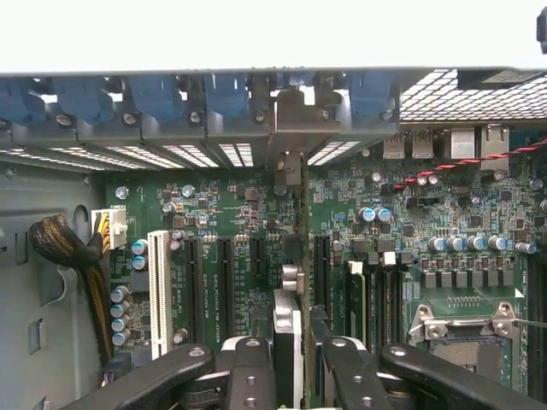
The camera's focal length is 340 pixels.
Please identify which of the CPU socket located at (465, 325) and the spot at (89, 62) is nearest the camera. the spot at (89, 62)
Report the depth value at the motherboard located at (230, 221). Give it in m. 0.216 metres
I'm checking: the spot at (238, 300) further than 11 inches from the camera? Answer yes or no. no
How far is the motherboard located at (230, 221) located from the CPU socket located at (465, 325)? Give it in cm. 16.6 centimetres
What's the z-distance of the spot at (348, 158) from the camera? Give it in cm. 21.6 centimetres
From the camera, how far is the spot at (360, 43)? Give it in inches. 2.6 inches
